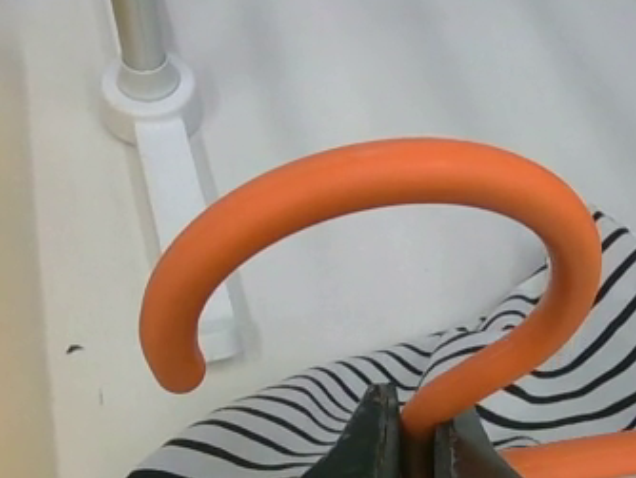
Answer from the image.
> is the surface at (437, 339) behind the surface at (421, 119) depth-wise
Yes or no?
No.
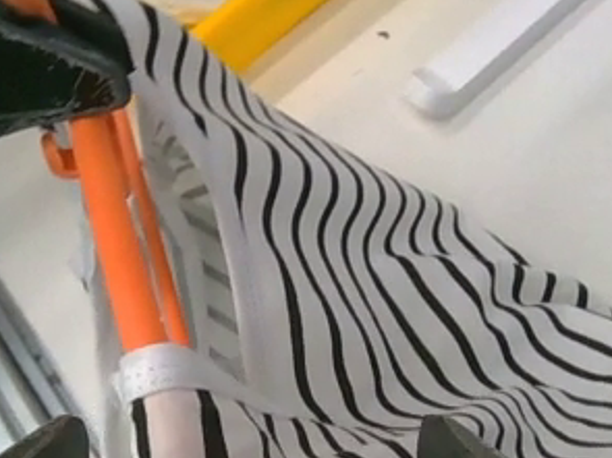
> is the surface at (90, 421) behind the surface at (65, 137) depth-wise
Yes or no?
Yes.
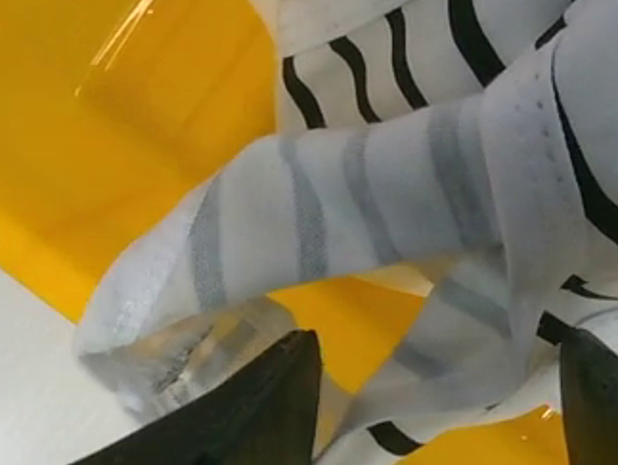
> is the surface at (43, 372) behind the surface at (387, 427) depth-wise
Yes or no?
Yes.
